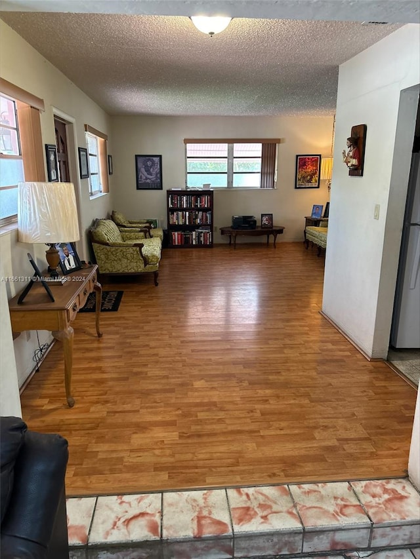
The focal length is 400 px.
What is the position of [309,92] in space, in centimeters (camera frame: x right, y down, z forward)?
(130, -244, 522)

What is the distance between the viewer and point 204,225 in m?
8.05

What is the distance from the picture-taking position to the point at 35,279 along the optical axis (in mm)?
2838

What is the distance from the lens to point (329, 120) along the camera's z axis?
26.2 ft

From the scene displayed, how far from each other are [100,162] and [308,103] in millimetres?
3605

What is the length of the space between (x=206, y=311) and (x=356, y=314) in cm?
154

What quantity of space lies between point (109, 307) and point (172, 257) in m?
2.76

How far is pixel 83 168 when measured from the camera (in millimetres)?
5102

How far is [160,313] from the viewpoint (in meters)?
4.22

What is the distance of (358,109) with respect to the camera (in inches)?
131

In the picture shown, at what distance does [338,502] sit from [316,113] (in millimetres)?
6716

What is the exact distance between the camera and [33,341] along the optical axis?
309 cm

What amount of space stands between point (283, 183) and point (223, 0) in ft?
23.3

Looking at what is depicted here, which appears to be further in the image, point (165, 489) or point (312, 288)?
point (312, 288)

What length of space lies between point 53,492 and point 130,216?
7.38 meters

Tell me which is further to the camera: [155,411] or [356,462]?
[155,411]

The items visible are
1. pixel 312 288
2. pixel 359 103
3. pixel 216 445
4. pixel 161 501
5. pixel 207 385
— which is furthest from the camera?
pixel 312 288

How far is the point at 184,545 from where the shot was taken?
1615 mm

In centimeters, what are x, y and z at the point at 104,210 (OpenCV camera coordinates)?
(-179, -118, 681)

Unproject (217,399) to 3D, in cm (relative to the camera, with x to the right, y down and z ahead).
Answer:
(5, 78, 262)

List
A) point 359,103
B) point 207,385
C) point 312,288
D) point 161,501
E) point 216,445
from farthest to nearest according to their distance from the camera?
point 312,288, point 359,103, point 207,385, point 216,445, point 161,501

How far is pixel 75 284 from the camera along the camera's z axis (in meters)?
2.90
